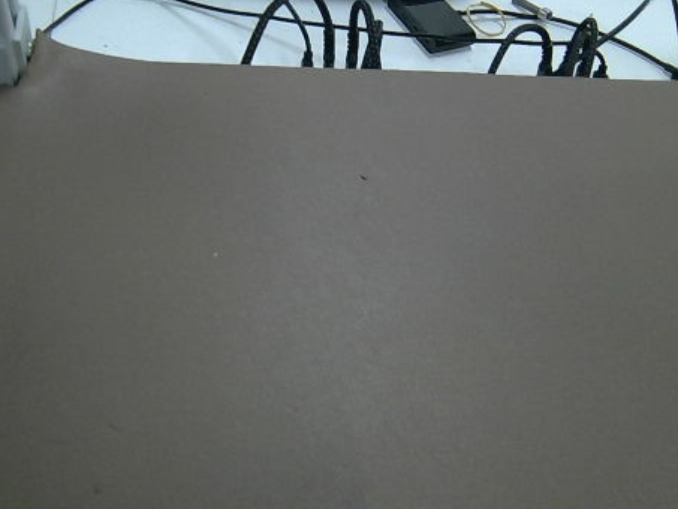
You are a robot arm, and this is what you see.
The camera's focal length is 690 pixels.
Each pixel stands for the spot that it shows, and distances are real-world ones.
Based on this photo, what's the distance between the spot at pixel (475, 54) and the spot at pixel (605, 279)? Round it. Estimated: 32 cm.
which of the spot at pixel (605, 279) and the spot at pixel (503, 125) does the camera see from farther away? The spot at pixel (503, 125) is further.
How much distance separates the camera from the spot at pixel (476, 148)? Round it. 35 cm.
